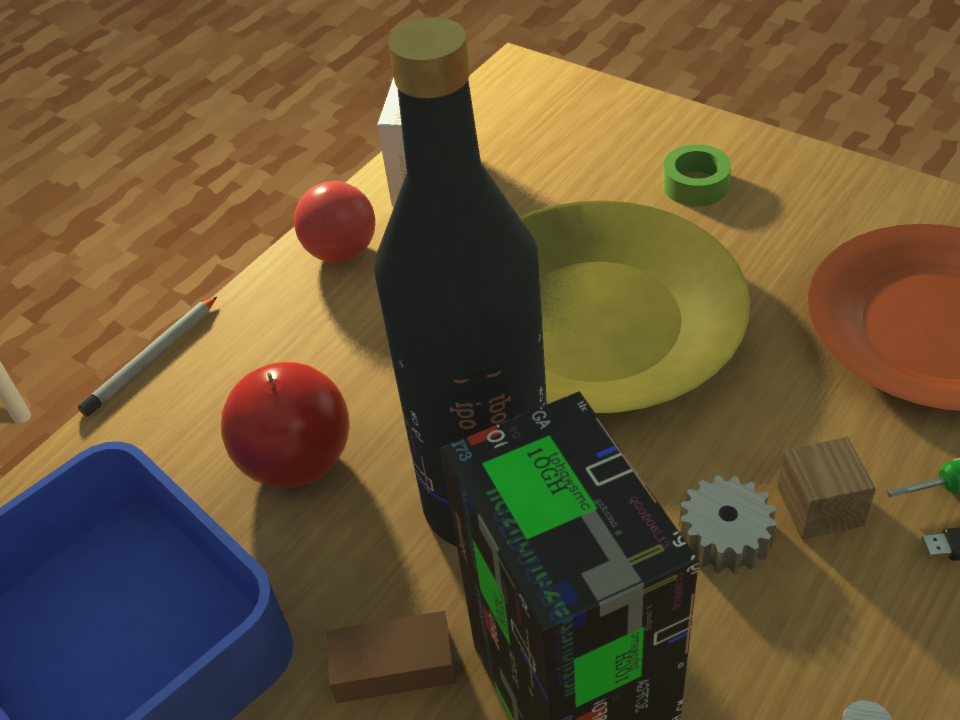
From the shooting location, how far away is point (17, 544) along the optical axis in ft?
2.030

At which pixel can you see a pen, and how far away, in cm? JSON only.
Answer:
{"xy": [145, 358], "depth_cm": 73.9}

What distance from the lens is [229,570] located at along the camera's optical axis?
0.609 metres

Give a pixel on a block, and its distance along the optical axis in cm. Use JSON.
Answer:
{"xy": [389, 657], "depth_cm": 56.5}

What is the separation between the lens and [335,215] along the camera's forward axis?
75.8 cm

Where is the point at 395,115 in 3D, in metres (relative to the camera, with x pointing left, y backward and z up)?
(0.059, -0.788, 0.172)

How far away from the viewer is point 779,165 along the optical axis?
0.833 metres

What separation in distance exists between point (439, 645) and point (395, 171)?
37.5 centimetres

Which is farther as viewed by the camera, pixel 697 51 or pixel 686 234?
pixel 697 51

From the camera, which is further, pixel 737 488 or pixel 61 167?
pixel 61 167

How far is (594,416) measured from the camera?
0.466 metres

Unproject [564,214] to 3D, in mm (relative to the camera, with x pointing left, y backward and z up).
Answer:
(-59, -783, 102)

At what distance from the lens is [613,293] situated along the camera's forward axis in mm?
751

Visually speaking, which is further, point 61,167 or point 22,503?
point 61,167

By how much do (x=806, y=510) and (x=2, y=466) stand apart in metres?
1.445

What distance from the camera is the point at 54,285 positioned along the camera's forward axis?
1994mm

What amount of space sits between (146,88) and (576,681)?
2.215m

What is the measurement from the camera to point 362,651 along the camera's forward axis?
1.864ft

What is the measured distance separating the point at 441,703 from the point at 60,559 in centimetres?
24.1
